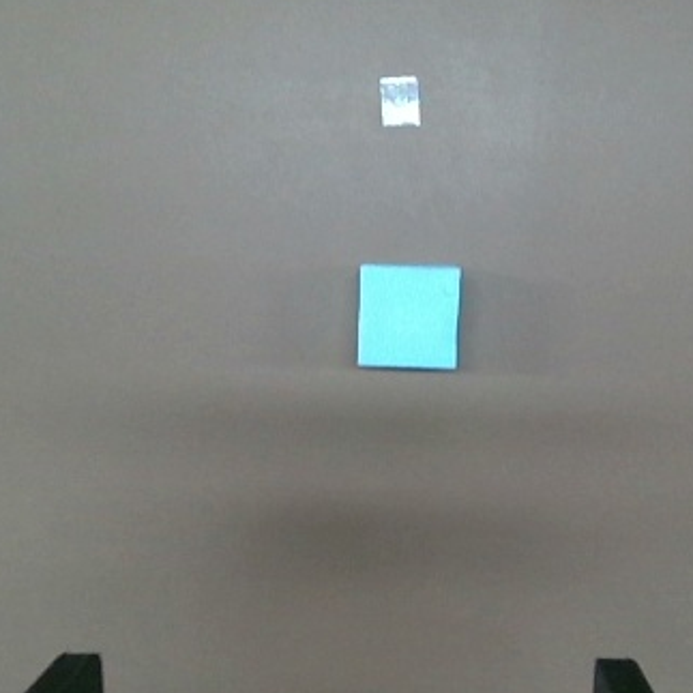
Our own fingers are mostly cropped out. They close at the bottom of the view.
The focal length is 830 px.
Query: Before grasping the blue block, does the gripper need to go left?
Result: Nope
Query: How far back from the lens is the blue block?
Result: The depth is 0.502 meters.
